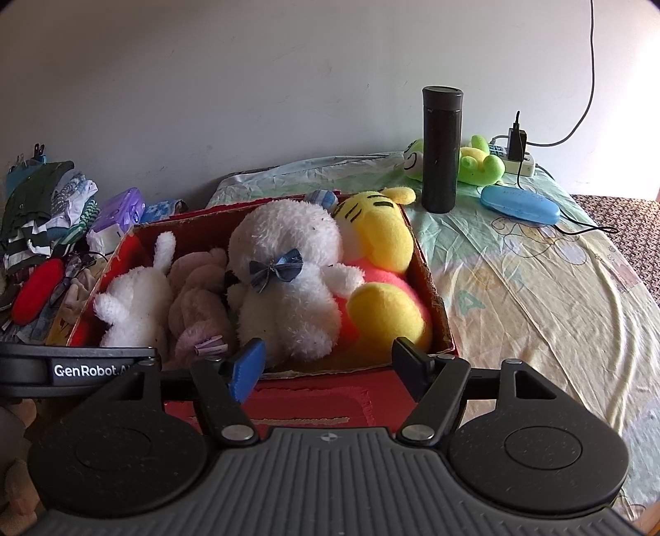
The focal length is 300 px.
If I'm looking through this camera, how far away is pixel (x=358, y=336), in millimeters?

182 mm

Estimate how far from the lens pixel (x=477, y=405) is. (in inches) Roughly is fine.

9 in

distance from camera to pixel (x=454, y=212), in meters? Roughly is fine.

0.50 m

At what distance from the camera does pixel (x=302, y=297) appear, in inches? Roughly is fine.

7 in

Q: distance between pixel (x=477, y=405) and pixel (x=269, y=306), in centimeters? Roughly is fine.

20 cm

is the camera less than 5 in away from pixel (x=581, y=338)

no

